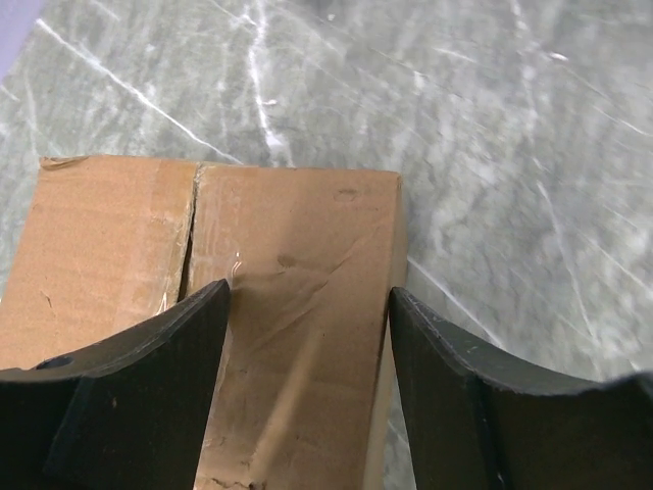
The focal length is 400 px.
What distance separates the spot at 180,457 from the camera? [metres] 0.101 metres
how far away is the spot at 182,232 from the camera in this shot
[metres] 0.154 metres
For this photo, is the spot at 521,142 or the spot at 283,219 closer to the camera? The spot at 283,219
